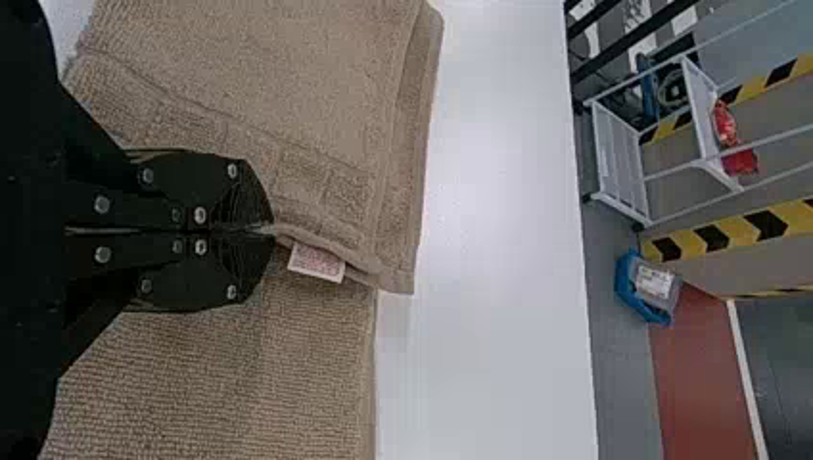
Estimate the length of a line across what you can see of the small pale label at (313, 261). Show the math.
Real size ≈ 2.8 cm
Endpoints: (289, 255), (343, 270)
Size in pixels = sqrt((343 - 289)^2 + (270 - 255)^2) = 56 px
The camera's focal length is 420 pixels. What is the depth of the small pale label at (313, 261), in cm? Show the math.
Depth = focal length * real size / size in pixels = 420 * 2.8 / 56 = 21.0 cm
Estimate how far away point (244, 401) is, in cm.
18.9
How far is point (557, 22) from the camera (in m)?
0.469
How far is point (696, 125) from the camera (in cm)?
158.0
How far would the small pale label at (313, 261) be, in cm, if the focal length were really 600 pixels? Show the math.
Depth = focal length * real size / size in pixels = 600 * 2.8 / 56 = 30.0 cm
